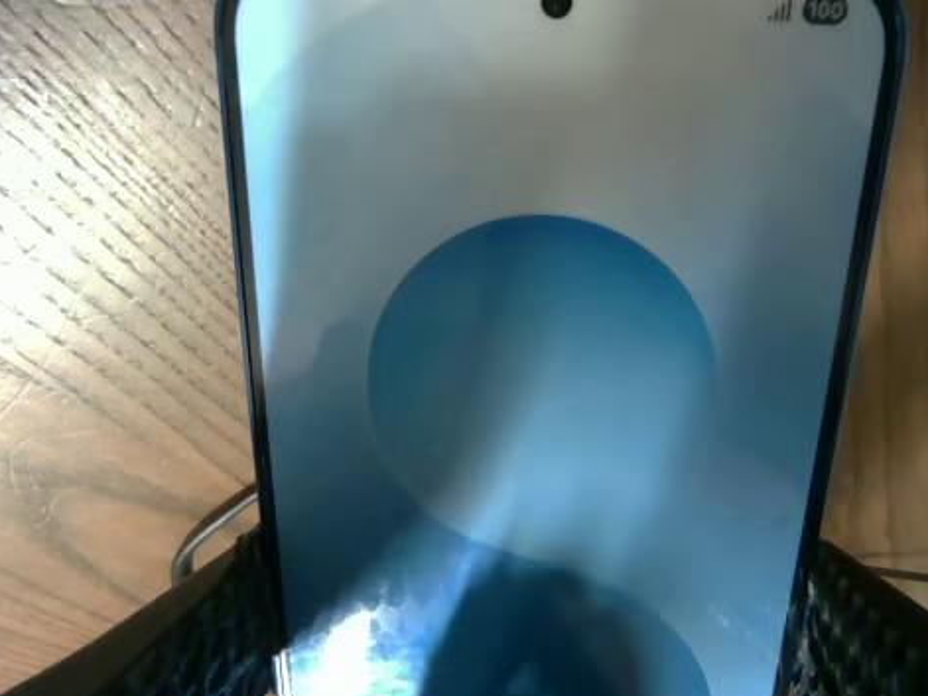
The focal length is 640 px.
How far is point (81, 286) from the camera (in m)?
0.160
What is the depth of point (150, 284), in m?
0.164
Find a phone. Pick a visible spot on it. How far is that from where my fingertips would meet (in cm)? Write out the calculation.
Where the fingertips would meet: at (532, 582), depth ≈ 9.5 cm
Phone: at (554, 180), depth ≈ 7.4 cm
Forward = object depth - fingertip depth = 7.4 - 9.5 = -2.1 cm
Right of the fingertips ≈ 0.3 cm
Down from the fingertips ≈ -5.4 cm
Distance = sqrt(forward^2 + right^2 + down^2) = sqrt((-2.1)^2 + 0.3^2 + (-5.4)^2) = 5.8 cm
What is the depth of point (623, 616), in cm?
9.0
